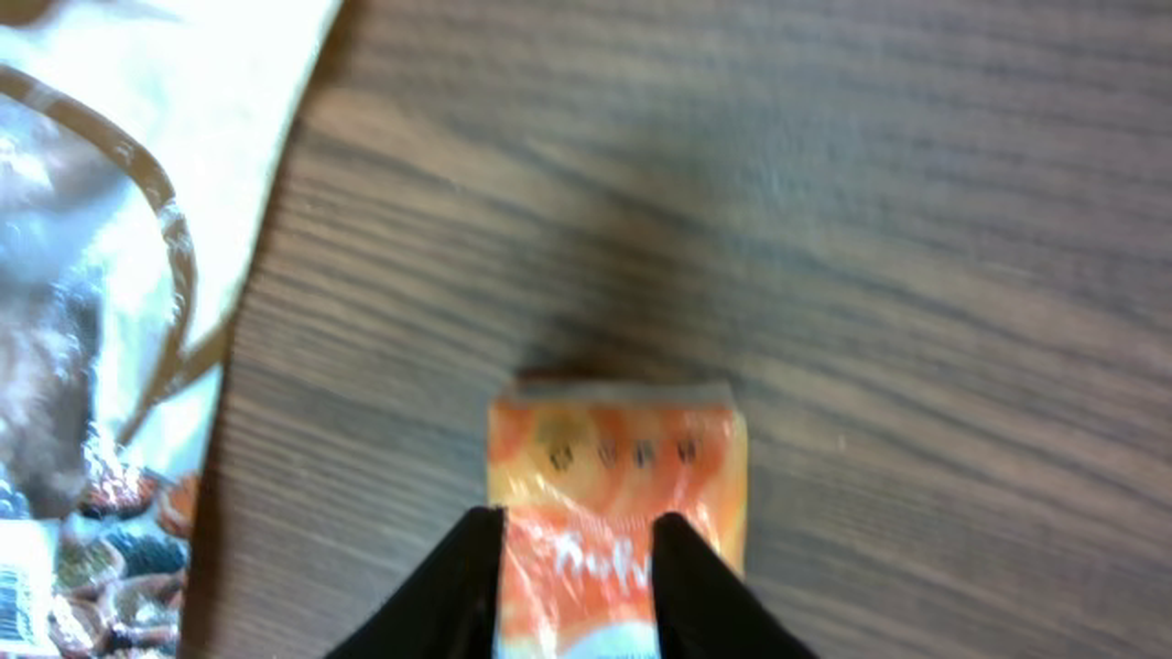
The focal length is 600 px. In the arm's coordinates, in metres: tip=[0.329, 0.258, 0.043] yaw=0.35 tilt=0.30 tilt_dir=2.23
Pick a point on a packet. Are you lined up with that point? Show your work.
Packet: pixel (149, 92)
Spot straight below the gripper: (587, 505)
Gap right in the image ≈ -0.092 m
Gap up in the image ≈ 0.078 m
Image right, in the arm's axes = (cos(yaw), sin(yaw)) = (cos(0.35), sin(0.35)) = (0.939, 0.343)
Image up, in the arm's axes = (-sin(yaw), cos(yaw)) = (-0.343, 0.939)
Move = gap right × image right + gap up × image up = -0.092 × (0.939, 0.343) + 0.078 × (-0.343, 0.939) = (-0.113, 0.042) m
New position = tip + move = (0.329, 0.258) + (-0.113, 0.042) = (0.216, 0.300) m
Distance to move = √((-0.113)² + 0.042²) = 0.121 m
Lined up (within 0.02 m)? 0.121 ≥ 0.02, so no
